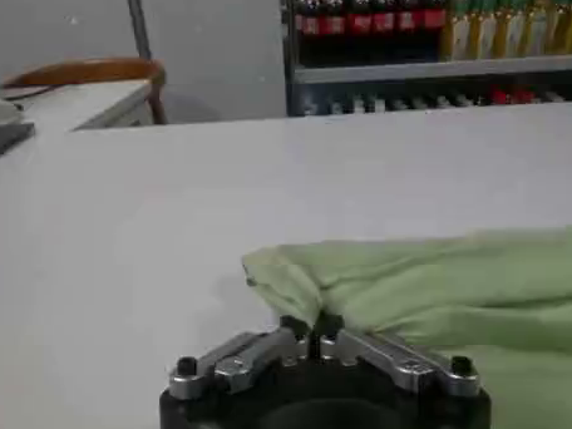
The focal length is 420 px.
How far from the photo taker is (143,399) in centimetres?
19.8

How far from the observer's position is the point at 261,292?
256 millimetres

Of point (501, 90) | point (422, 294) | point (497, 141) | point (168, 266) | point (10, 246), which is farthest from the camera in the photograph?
point (501, 90)

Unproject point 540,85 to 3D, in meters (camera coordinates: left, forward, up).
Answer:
(-0.865, 1.405, 0.438)

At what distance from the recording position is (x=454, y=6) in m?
1.191

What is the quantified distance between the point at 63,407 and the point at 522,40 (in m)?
1.428

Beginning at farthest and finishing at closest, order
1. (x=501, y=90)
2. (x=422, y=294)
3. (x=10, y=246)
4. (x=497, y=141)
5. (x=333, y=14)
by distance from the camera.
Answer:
(x=501, y=90) → (x=333, y=14) → (x=497, y=141) → (x=10, y=246) → (x=422, y=294)

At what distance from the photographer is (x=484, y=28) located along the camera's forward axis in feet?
3.919

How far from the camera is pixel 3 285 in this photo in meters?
0.287

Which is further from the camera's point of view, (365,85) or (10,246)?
(365,85)

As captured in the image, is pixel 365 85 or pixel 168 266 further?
pixel 365 85

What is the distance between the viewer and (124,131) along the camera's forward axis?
0.589 meters

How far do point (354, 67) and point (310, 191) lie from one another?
3.126 ft

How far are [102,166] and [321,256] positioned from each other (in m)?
0.317

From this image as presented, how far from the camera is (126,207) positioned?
15.00 inches

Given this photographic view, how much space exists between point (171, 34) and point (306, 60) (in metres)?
0.779

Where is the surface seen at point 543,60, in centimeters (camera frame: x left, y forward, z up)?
(-75.0, 120.0, 44.7)

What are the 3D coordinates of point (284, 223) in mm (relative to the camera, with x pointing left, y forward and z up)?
(2, 336, -8)

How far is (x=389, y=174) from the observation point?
404 millimetres

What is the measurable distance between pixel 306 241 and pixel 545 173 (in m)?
0.245

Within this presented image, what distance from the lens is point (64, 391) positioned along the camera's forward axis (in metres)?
0.204

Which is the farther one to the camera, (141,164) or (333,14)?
(333,14)

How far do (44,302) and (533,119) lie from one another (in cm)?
55.7
